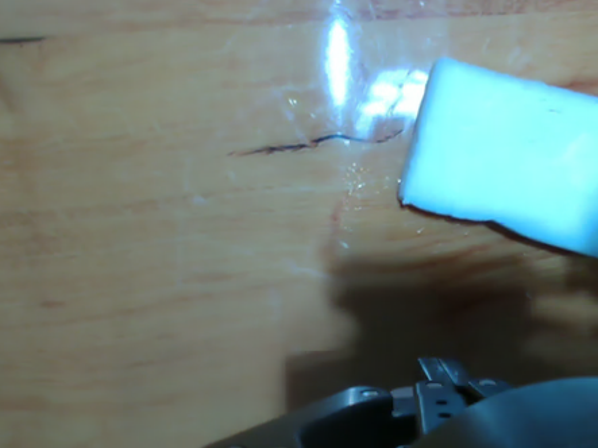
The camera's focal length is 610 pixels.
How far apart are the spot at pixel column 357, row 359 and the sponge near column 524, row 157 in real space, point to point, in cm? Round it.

approx. 13 cm

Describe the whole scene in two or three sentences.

A white, roughly rectangular block that looks like a sponge or piece of foam lies on a glossy light-brown wooden surface at the right. Bright light reflects off the surface near the top, and a dark crack-like line runs toward the block. Part of a dark gripper is visible at the bottom, with a shadow above it.

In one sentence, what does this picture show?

It shows a close view of a white block resting on a shiny wooden surface, with part of a dark gripper at the bottom edge.

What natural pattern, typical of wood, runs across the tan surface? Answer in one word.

Grain

